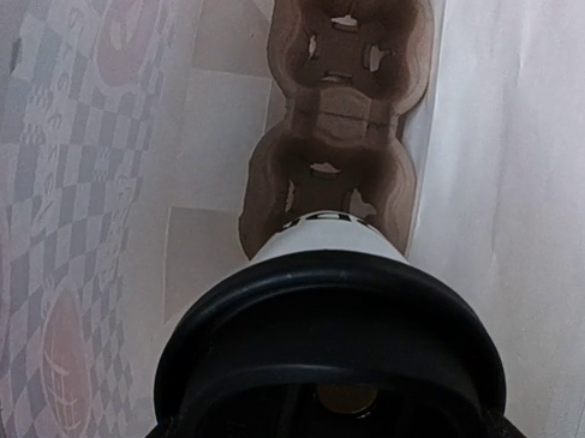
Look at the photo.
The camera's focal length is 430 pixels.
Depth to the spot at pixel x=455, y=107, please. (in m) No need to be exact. 0.27
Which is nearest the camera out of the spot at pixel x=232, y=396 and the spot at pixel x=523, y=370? spot at pixel x=232, y=396
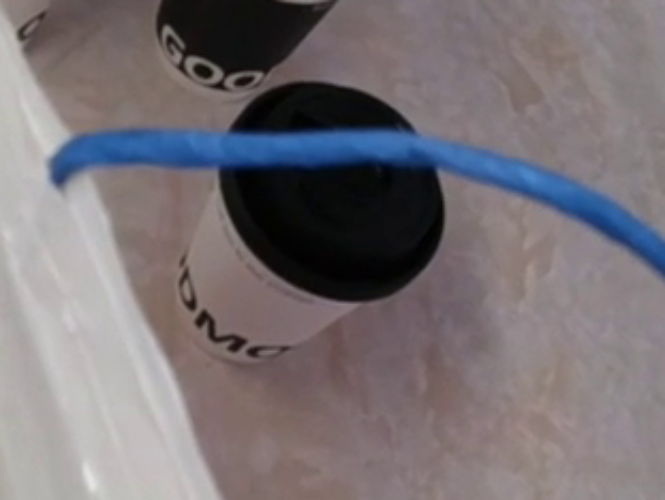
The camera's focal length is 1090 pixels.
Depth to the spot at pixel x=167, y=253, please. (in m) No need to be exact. 0.49
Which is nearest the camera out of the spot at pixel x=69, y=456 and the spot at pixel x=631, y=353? spot at pixel x=69, y=456
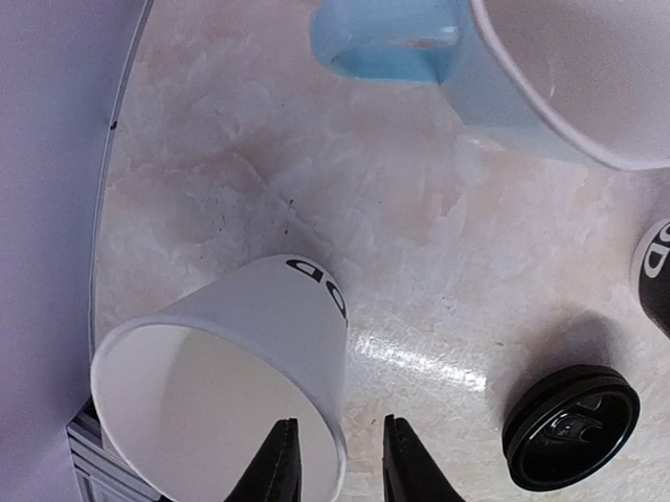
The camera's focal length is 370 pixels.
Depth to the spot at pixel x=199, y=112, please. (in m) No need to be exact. 0.18
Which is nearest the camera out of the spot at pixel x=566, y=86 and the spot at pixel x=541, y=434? spot at pixel x=566, y=86
